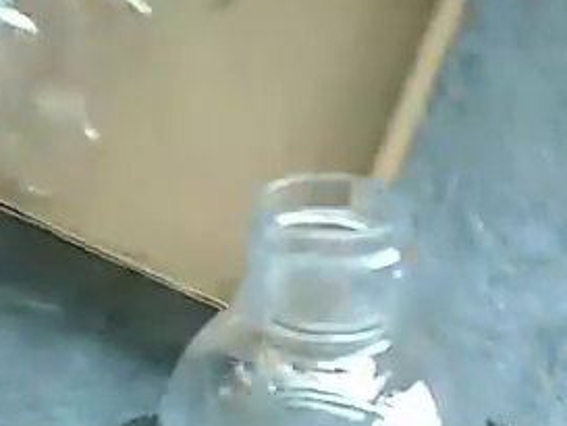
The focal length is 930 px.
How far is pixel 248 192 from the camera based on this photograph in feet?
0.99

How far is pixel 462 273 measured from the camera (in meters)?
0.30

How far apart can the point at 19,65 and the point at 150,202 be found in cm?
5.9

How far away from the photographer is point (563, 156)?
0.31 metres

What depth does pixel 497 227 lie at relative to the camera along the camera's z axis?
30.4 cm

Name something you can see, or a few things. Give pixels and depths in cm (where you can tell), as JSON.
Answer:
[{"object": "box floor", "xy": [256, 50], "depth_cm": 31.0}, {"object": "open clear bottle", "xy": [314, 402]}]

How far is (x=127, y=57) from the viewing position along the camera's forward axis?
30.7 centimetres

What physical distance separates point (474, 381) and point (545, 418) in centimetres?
2.6

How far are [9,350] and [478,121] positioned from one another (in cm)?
16.6

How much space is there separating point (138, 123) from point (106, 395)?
0.09m

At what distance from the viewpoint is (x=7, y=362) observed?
289 millimetres

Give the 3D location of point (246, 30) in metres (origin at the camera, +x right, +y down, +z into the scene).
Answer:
(-0.012, -0.059, 0.311)

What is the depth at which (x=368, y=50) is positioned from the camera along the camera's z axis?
312 millimetres

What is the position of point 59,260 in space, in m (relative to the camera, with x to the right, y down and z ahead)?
(-0.069, 0.015, 0.295)

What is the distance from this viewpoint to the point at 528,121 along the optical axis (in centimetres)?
31.1
